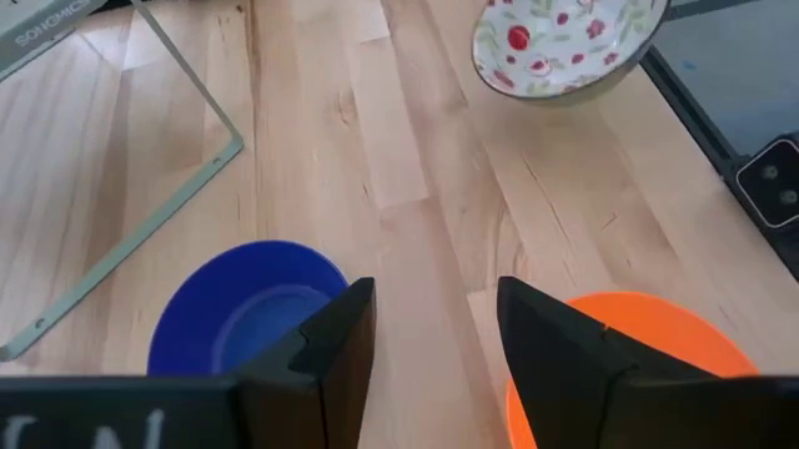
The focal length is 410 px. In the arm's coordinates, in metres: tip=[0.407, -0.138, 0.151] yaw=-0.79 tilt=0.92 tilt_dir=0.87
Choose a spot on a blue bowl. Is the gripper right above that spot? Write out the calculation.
Blue bowl: at (270, 281)
Where the gripper would land: (451, 398)
Offset right in the image ≈ -0.115 m
Offset up in the image ≈ 0.072 m
Image right, in the arm's axes = (cos(yaw), sin(yaw)) = (cos(-0.79), sin(-0.79)) = (0.704, -0.710)
Image up, in the arm's axes = (-sin(yaw), cos(yaw)) = (0.710, 0.704)
Move = offset right · image right + offset up · image up = -0.115 · (0.704, -0.710) + 0.072 · (0.710, 0.704) = (-0.030, 0.132) m
Goal = tip + move = (0.407, -0.138) + (-0.030, 0.132) = (0.377, -0.006) m
Length of the move = √((-0.030)² + 0.132²) = 0.135 m
Lined up (within 0.02 m)? 0.135 ≥ 0.02, so no
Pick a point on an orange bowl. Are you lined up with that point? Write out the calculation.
Orange bowl: at (642, 316)
Where the gripper would land: (451, 398)
Offset right in the image ≈ 0.100 m
Offset up in the image ≈ 0.030 m
Image right, in the arm's axes = (cos(yaw), sin(yaw)) = (cos(-0.79), sin(-0.79)) = (0.704, -0.710)
Image up, in the arm's axes = (-sin(yaw), cos(yaw)) = (0.710, 0.704)
Move = offset right · image right + offset up · image up = 0.100 · (0.704, -0.710) + 0.030 · (0.710, 0.704) = (0.092, -0.050) m
Goal = tip + move = (0.407, -0.138) + (0.092, -0.050) = (0.499, -0.188) m
Length of the move = √(0.092² + (-0.050)²) = 0.105 m
Lined up (within 0.02 m)? 0.105 ≥ 0.02, so no
